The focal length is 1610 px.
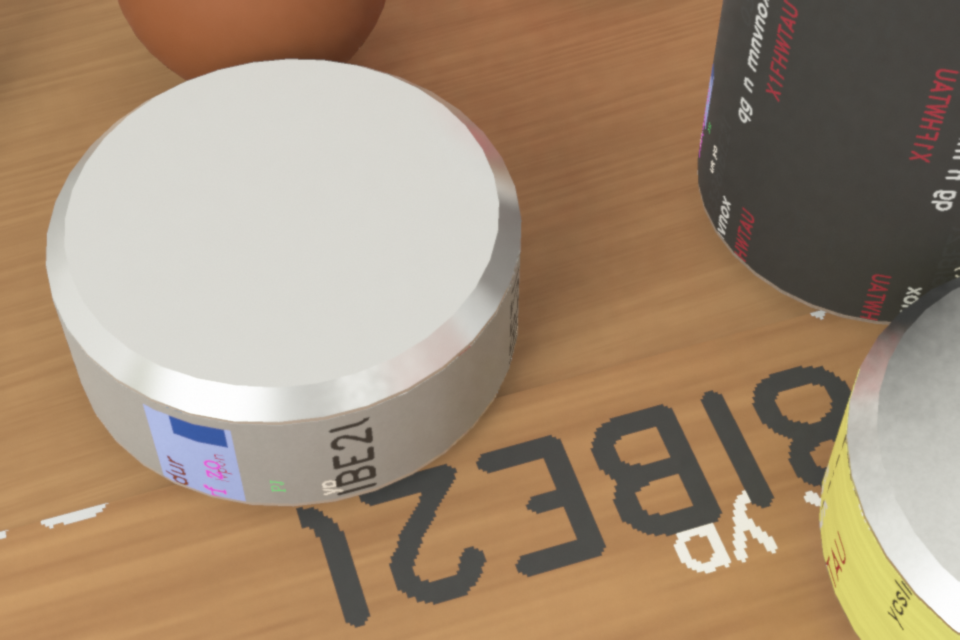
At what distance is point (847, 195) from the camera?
0.937 feet

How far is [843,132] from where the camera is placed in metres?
0.28

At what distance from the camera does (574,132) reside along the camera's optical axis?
347mm

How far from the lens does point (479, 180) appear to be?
11.43 inches

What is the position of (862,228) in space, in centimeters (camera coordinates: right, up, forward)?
(6.9, 1.7, 29.0)

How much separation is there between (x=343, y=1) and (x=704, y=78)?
8.6 cm

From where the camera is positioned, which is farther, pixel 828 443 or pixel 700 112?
pixel 700 112

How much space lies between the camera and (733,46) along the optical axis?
0.954ft

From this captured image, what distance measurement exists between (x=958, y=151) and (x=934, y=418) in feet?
0.15

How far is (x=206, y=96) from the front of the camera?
0.995 ft

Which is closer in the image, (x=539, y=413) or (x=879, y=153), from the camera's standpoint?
(x=879, y=153)

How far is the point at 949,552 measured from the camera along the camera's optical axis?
24.5 centimetres

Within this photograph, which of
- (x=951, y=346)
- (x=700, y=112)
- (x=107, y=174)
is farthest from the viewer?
(x=700, y=112)

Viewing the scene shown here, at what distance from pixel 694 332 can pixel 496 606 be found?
7.2 cm

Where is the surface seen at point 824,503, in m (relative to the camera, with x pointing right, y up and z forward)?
(0.060, -0.032, 0.278)

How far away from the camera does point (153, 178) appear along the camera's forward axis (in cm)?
29.1

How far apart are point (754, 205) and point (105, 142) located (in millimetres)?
122

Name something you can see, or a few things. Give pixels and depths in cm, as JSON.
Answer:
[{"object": "can", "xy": [289, 280], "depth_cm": 27.6}]
